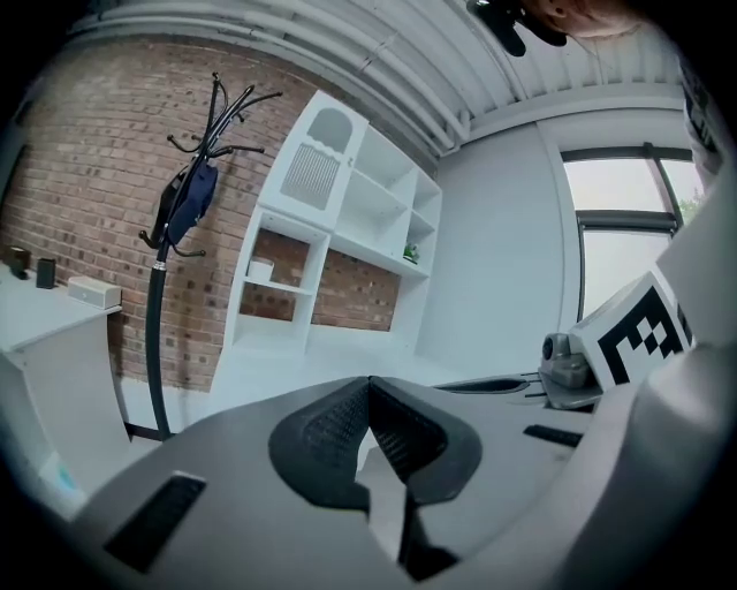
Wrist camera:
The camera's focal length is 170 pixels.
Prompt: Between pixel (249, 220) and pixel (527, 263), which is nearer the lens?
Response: pixel (249, 220)

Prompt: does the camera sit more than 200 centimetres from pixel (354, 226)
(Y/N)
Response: N

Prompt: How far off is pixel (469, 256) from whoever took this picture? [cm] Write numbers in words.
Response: one hundred twenty-two centimetres

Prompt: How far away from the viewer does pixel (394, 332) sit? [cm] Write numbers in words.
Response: one hundred twenty-five centimetres

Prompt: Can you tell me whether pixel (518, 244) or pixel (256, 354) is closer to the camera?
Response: pixel (256, 354)

